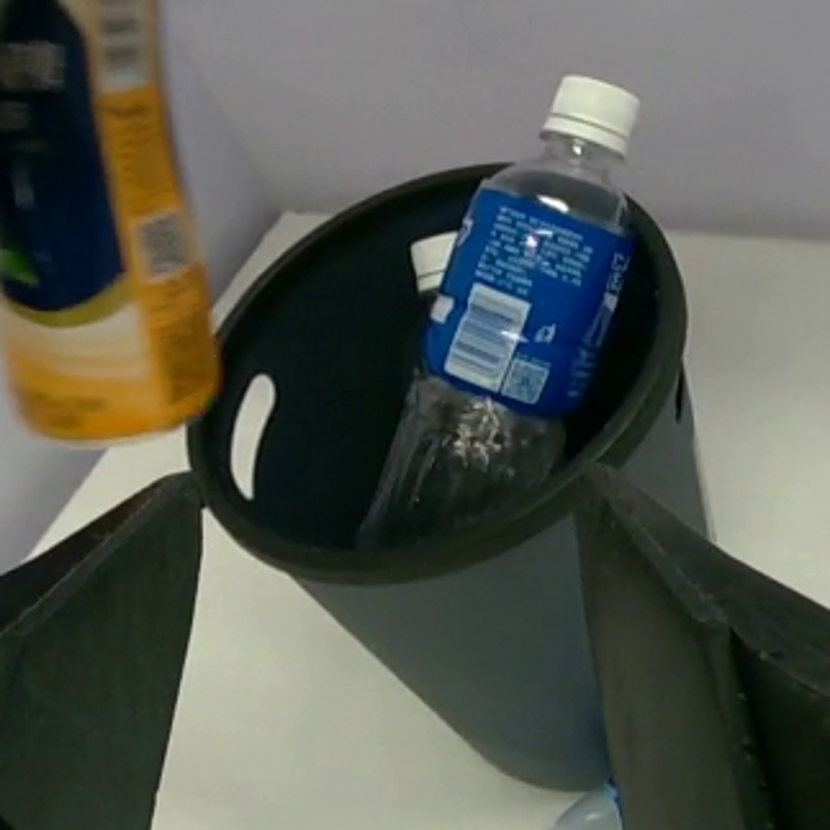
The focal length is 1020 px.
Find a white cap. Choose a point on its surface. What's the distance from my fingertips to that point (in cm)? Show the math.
Where the fingertips would meet: pixel (388, 493), depth ~ 14.9 cm
White cap: pixel (600, 111), depth ~ 35.4 cm
Forward = object depth - fingertip depth = 35.4 - 14.9 = 20.5 cm
Right of the fingertips ~ 6.7 cm
Down from the fingertips ~ -10.6 cm
Distance = sqrt(forward**2 + right**2 + down**2) = sqrt(20.5**2 + 6.7**2 + (-10.6)**2) = 24.0 cm
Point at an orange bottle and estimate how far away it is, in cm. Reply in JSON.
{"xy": [106, 343], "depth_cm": 29.5}
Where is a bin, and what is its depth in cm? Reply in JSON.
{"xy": [474, 610], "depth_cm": 33.8}
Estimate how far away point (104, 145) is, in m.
0.279
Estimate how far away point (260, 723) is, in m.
0.583
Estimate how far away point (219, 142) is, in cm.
90.8
